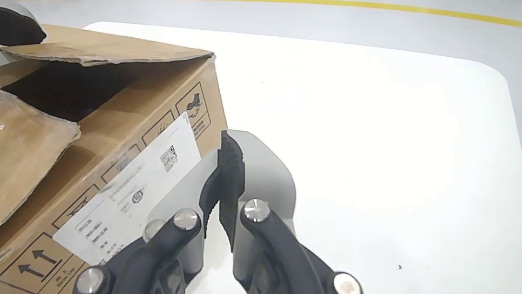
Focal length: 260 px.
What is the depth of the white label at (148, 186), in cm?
20.1
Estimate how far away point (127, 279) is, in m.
0.067
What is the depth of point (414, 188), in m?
0.282
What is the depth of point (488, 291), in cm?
20.8
